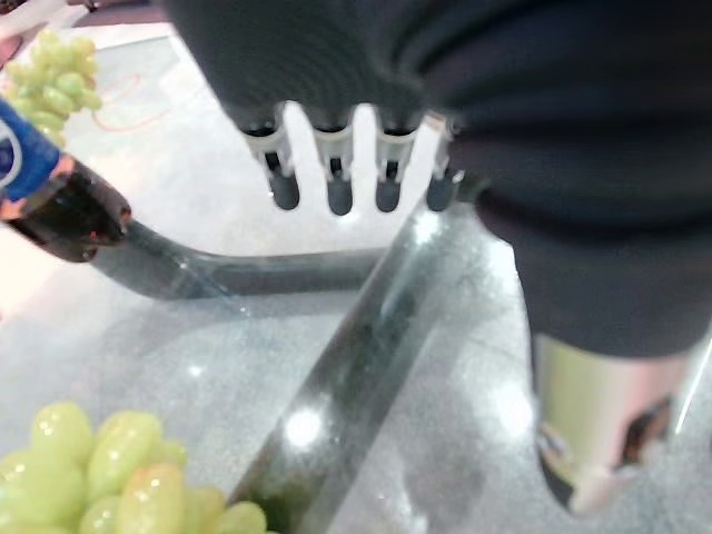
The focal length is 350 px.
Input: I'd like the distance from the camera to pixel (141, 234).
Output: 26.5 cm
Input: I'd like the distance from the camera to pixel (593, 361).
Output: 6.2 cm
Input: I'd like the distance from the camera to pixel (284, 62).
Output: 7.0 cm
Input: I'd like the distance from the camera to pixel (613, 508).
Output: 14.4 cm
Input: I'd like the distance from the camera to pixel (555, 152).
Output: 4.7 cm
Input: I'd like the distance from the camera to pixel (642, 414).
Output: 6.5 cm
